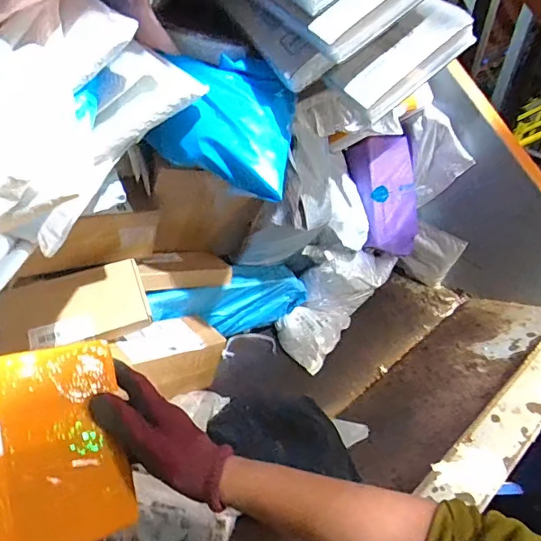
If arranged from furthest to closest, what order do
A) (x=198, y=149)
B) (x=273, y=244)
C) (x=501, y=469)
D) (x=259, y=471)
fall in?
(x=273, y=244) > (x=501, y=469) > (x=198, y=149) > (x=259, y=471)

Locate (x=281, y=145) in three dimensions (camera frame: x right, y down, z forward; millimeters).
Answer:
(13, -144, 554)

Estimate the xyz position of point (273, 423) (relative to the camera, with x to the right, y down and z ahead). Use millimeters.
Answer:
(4, 226, 710)

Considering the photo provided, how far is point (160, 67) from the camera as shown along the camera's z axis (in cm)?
51.2

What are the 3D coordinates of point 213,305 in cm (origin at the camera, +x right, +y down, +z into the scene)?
(-9.5, 5.7, 79.4)

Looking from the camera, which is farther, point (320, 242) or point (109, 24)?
point (320, 242)

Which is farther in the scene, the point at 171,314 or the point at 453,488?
the point at 171,314

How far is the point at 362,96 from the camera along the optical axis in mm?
529

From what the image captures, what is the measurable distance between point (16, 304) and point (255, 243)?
1.246 feet

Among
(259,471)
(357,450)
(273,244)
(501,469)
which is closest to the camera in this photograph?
(259,471)

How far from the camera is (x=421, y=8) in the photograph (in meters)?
0.524

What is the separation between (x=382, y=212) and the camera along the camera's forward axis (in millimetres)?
864

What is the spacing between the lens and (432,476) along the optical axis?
60.4cm

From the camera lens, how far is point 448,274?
103.4cm

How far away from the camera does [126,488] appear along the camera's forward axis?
1.327 feet

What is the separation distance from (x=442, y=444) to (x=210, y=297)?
0.403 m

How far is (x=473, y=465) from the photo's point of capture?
2.017ft

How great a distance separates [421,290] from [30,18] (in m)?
0.832

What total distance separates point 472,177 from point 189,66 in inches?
21.72

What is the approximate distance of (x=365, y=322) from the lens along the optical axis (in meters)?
0.915

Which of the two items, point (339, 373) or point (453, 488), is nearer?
point (453, 488)

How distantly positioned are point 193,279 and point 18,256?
302mm

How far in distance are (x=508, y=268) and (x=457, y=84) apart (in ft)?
1.157
